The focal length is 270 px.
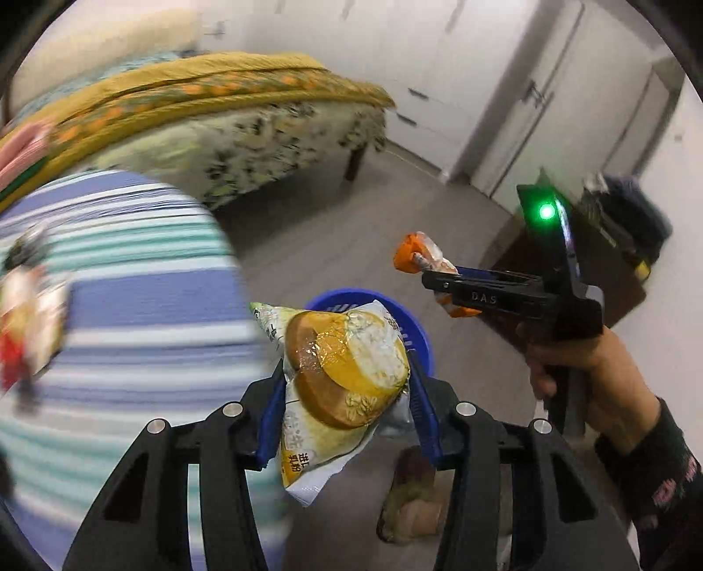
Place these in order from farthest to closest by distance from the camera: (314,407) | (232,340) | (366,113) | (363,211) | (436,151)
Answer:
(436,151) > (363,211) > (366,113) > (232,340) > (314,407)

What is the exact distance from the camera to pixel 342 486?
1.619ft

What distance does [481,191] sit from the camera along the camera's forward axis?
1816 mm

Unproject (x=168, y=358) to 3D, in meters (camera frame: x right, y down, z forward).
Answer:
(-0.120, 0.043, 0.144)

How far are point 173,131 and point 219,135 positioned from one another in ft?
0.390

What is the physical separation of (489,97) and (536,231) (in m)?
1.673

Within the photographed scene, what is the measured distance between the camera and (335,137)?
0.864 m

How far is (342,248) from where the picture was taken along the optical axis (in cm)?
94.5

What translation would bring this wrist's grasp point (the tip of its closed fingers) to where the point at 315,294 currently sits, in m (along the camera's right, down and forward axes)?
(-0.103, -0.034, 0.662)

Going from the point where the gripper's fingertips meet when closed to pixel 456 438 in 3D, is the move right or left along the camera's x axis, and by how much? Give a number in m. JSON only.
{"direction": "right", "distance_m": 0.032}

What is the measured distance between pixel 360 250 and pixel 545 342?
836mm

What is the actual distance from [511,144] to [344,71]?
4.417 ft

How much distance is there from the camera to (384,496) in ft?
1.627

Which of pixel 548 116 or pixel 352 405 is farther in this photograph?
pixel 548 116

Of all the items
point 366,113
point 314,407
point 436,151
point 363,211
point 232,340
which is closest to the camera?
point 314,407

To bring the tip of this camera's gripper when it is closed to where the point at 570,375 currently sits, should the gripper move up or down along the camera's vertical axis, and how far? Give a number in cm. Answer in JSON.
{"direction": "down", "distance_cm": 3.1}

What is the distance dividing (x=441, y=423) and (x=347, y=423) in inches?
1.75

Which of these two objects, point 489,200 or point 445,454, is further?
point 489,200

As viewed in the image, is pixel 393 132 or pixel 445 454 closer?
pixel 445 454

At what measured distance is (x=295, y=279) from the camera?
805 mm

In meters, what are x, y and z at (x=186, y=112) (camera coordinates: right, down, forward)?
(-0.359, -0.399, 0.406)

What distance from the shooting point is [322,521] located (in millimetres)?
428

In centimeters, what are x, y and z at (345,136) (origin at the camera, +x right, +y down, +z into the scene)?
(-2.0, -59.9, 90.0)

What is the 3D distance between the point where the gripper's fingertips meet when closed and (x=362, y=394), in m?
0.025

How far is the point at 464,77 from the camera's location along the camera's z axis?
113.8 centimetres

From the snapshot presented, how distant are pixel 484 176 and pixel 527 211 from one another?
2.034 metres

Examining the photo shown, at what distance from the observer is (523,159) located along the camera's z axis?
1.491 m
